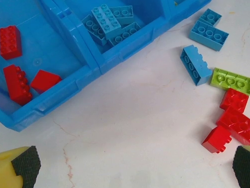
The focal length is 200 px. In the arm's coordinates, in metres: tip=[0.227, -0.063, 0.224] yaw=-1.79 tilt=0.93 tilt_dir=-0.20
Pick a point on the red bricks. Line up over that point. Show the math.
Red bricks: pixel (241, 125)
Where the gripper would land: (138, 175)
Gap right in the picture ≈ 0.153 m
Gap up in the picture ≈ 0.063 m
Picture right, in the arm's axes = (cos(yaw), sin(yaw)) = (cos(-1.79), sin(-1.79)) = (-0.217, -0.976)
Picture up, in the arm's axes = (-sin(yaw), cos(yaw)) = (0.976, -0.217)
Move = gap right × picture right + gap up × picture up = 0.153 × (-0.217, -0.976) + 0.063 × (0.976, -0.217) = (0.028, -0.163) m
Goal = tip + move = (0.227, -0.063) + (0.028, -0.163) = (0.255, -0.226) m
Length of the move = √(0.028² + (-0.163)²) = 0.165 m
Already lined up (within 0.02 m)? 0.165 ≥ 0.02, so no
